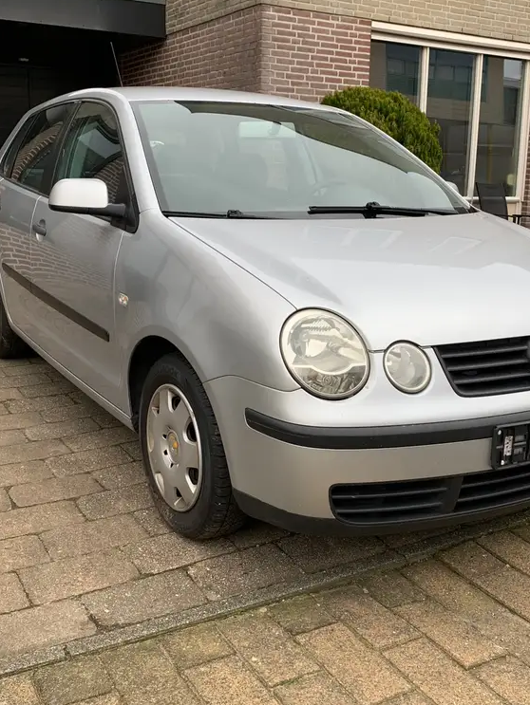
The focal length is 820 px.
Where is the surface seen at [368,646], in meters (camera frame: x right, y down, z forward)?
(0.31, 0.87, 2.43)

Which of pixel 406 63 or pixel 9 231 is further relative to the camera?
pixel 406 63

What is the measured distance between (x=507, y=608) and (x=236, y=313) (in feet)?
4.22

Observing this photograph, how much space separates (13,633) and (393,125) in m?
6.87

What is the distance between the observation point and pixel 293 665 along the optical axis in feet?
7.68

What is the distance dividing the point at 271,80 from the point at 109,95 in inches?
211

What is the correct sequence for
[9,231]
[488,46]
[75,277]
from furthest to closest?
1. [488,46]
2. [9,231]
3. [75,277]

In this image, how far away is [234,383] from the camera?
2.51 metres

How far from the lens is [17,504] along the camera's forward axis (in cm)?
337

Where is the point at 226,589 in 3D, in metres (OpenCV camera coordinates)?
(-0.13, 0.78, 2.73)

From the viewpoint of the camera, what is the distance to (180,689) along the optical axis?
2.24m

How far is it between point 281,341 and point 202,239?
641mm

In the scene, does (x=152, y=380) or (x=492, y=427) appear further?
(x=152, y=380)

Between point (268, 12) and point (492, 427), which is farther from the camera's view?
point (268, 12)

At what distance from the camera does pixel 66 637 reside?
248cm

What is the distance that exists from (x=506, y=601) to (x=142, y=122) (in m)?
2.36

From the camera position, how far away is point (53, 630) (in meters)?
2.51

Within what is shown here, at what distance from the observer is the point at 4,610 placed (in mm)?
2616

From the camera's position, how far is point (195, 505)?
290cm

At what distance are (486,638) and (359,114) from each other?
6654 mm

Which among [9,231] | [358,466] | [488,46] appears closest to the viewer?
[358,466]

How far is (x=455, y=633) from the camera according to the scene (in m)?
2.50

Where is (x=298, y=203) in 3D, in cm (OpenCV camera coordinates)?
(14, -61, 336)
